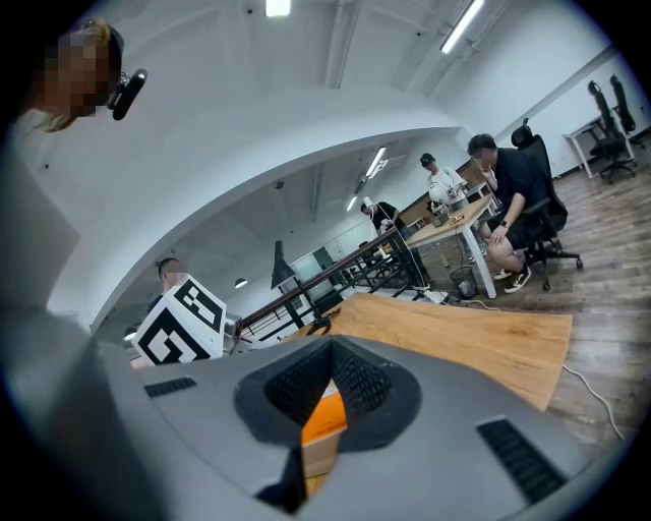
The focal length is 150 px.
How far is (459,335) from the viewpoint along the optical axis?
226 millimetres

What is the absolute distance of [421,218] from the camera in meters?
4.93

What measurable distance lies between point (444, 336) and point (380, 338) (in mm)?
171

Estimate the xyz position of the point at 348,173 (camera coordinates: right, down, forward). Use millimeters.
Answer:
(606, -2815, 4552)

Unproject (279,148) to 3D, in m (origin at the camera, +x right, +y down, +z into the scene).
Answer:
(-0.537, -1.199, 1.378)

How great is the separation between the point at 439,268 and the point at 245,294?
637.9cm

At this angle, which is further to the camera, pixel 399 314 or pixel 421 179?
pixel 421 179

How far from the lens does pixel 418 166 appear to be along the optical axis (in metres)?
3.92

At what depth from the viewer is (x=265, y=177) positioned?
137.1 centimetres

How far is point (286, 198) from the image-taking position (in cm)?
428.1

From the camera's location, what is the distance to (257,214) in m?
4.14

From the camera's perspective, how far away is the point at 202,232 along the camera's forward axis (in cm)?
329.3

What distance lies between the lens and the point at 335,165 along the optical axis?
3909mm

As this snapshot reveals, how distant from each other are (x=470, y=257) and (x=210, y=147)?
3721mm

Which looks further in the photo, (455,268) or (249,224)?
(249,224)

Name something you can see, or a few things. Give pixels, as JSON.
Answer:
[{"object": "packet", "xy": [326, 414]}]

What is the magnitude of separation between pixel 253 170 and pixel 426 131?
113.48 inches

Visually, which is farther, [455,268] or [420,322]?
[455,268]
